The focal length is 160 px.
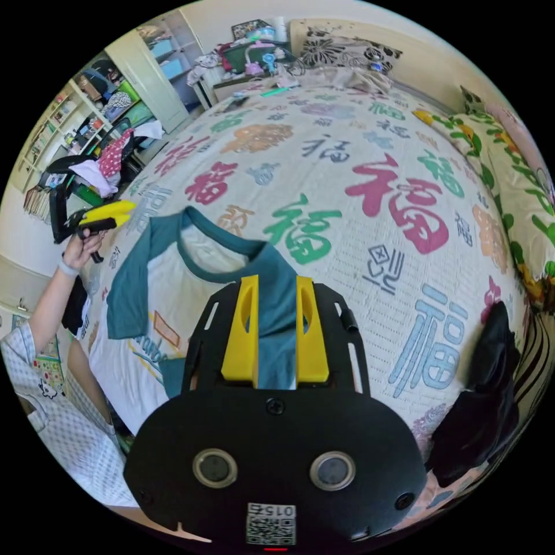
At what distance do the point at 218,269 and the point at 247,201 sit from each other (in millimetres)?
133

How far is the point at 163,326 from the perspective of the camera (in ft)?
0.793

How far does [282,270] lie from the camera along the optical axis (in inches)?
8.37

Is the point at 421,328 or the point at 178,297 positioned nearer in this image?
the point at 421,328

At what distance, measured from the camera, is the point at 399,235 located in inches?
8.05

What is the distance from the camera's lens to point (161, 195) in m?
0.339

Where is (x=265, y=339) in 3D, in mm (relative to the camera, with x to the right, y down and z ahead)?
(-18, 74, 203)

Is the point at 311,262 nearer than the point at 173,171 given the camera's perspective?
Yes

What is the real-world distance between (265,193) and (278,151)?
0.457ft

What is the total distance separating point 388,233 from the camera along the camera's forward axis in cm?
20.8

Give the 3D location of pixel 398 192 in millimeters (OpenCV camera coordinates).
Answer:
(214, -160, 222)

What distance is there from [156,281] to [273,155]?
1.171 feet

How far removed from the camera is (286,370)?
191mm

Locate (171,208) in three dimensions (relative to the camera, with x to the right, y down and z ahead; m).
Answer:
(-0.254, -0.172, 0.314)

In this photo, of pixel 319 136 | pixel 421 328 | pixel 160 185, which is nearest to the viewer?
pixel 421 328

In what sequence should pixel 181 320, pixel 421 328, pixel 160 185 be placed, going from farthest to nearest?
pixel 160 185, pixel 181 320, pixel 421 328

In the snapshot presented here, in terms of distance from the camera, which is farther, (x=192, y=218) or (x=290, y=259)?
(x=192, y=218)

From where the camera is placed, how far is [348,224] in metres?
0.222

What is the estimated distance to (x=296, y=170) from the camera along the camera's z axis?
0.268 m

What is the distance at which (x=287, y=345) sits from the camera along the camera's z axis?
0.649 ft

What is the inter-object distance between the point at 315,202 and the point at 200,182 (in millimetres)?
272

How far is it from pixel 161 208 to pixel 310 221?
36.7 centimetres

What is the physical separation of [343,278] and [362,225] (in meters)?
0.091
